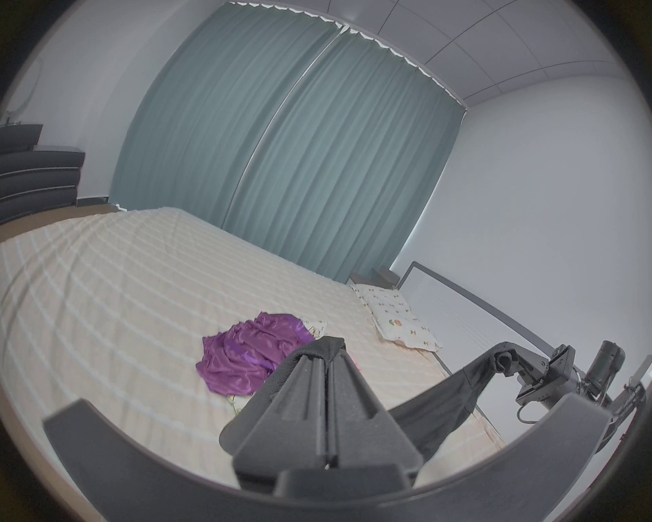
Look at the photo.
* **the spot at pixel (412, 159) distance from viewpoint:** 149.6cm
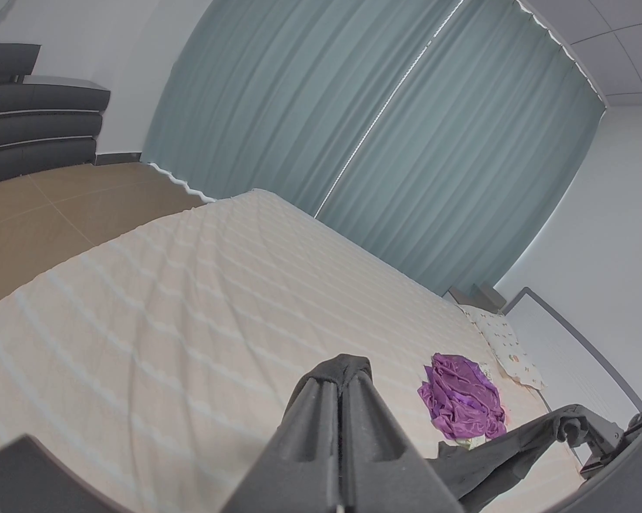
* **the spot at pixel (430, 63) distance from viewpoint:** 113.4cm
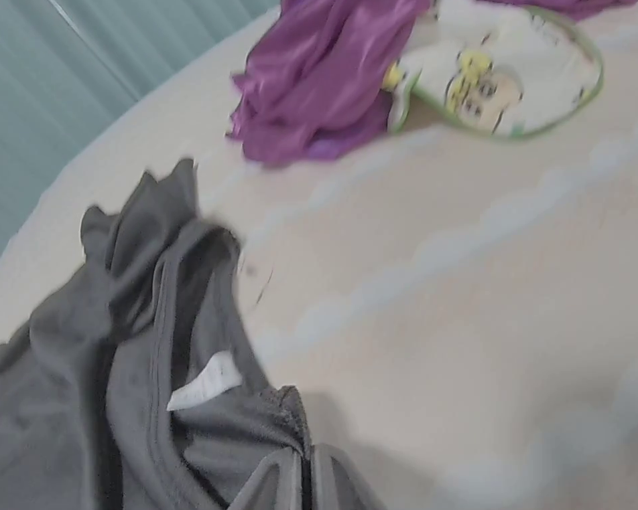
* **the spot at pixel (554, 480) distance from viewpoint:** 6.7cm
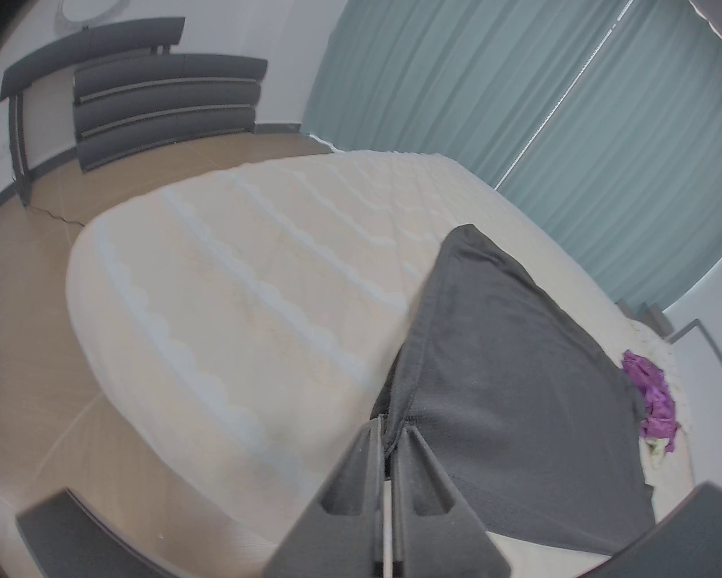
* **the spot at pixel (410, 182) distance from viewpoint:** 46.7cm
